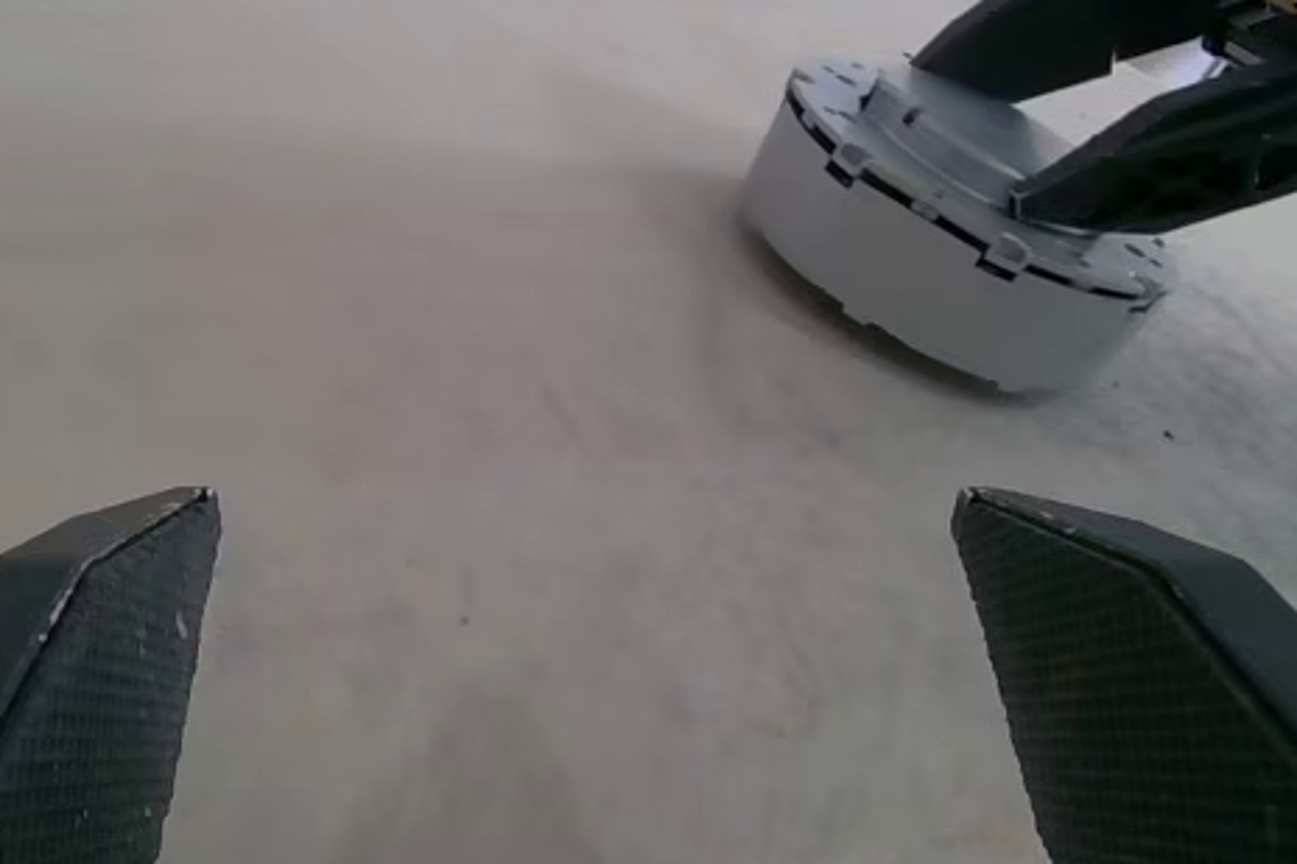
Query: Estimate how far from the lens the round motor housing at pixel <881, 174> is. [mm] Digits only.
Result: 219
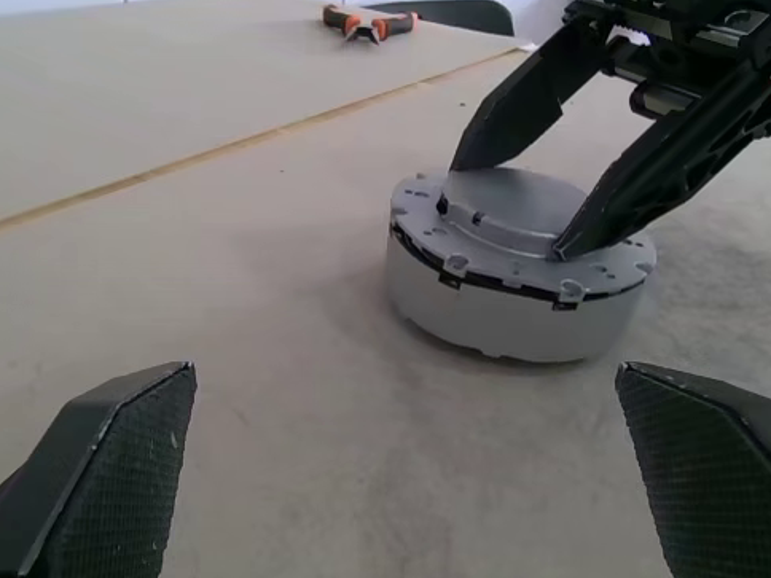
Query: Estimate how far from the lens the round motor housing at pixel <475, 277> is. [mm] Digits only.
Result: 197
